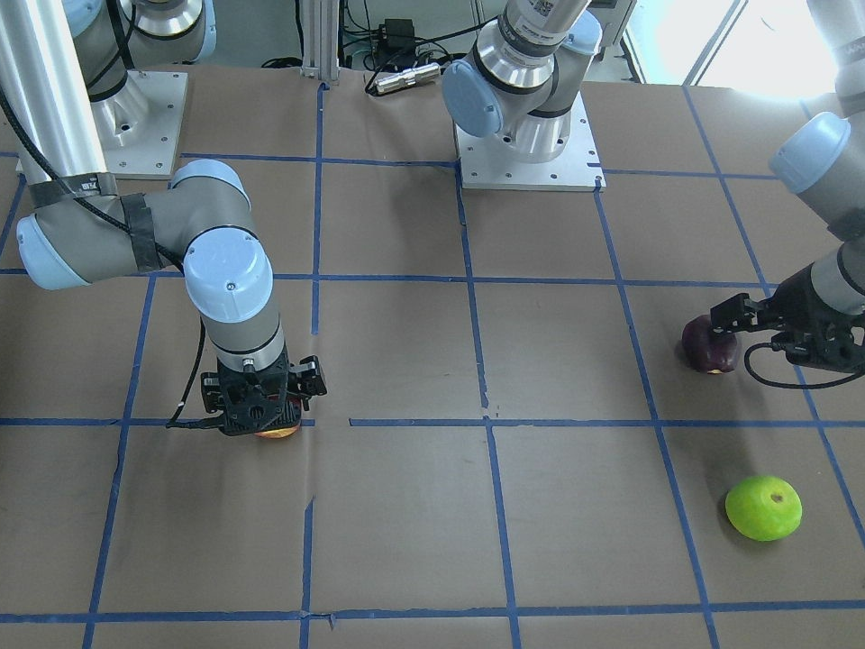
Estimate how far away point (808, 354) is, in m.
0.684
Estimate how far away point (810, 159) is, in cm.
62.0
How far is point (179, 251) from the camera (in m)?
0.630
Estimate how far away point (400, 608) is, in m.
0.742
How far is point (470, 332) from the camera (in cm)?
93.9
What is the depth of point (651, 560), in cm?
78.5
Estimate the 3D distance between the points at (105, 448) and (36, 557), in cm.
14.8
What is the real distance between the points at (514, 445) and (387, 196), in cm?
46.1
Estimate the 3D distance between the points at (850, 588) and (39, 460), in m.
1.034
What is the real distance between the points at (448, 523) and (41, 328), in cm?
63.1
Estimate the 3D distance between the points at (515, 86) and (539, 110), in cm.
18.6
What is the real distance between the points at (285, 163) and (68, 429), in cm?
55.3
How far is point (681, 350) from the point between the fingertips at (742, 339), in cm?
8.4
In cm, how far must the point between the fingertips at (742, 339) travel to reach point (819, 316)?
15.9
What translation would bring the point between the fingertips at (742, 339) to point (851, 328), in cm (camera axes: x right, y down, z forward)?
1.4, -1.5, -17.4
